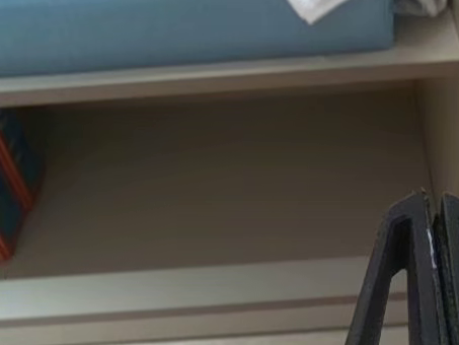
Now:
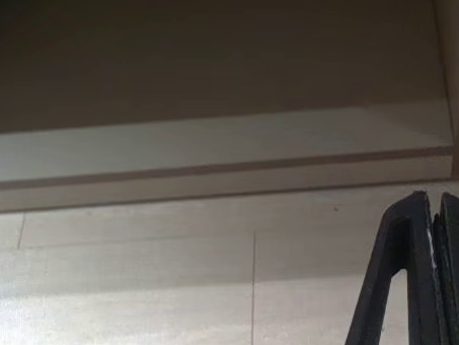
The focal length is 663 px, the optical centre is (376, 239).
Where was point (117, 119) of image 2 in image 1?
[152, 265]
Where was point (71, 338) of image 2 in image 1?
out of view
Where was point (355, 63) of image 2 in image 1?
[362, 221]
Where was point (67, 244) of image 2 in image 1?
out of view
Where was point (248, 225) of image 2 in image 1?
out of view
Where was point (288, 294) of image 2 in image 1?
out of view
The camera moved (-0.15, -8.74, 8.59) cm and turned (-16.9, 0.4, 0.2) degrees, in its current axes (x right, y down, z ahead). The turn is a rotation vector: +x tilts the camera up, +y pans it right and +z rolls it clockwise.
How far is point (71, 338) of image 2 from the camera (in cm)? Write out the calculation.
In image 1: out of view, so can't triangulate
Depth ≈ 78.1 cm
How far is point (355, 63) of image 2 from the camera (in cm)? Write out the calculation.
In image 1: (362, 221)
Lens distortion: small
Without the rotation = (362, 221) rotated by (16.9, -0.4, -0.2) degrees = (356, 18)
Parallax in y = 18 - 63 = -45 px
Pixels from centre = 18 - 239 = -221 px
Depth = (focal length × move down - pixels from centre × move ahead) / parallax = (663 × (-8.74) - (-221) × 8.59) / (-45) = (-5794.62 - (-1898.39)) / (-45) = -3896.23 / (-45) = 86.6 cm
